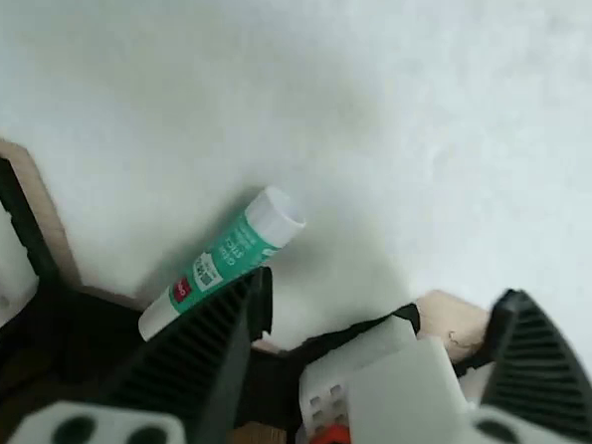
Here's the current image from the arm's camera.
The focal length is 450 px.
Estimate depth: the spot at column 149, row 262. I need it in centimeters. Just the number.
Answer: 22.4
Need to know if the spot at column 459, row 59 is further from the camera than the spot at column 176, row 211.
Answer: No.
How far away does the spot at column 304, row 1 sit from the point where this was shot (centimeters)? Just the number.
Answer: 14.2
